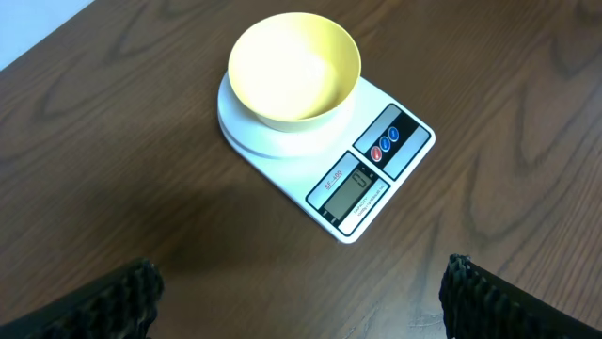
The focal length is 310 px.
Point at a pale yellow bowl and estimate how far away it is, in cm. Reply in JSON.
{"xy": [295, 62], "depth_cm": 31.5}
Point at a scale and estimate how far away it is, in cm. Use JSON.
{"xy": [340, 165], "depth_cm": 30.2}
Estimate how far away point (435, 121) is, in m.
0.34
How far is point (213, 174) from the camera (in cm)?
32.6
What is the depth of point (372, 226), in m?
0.30
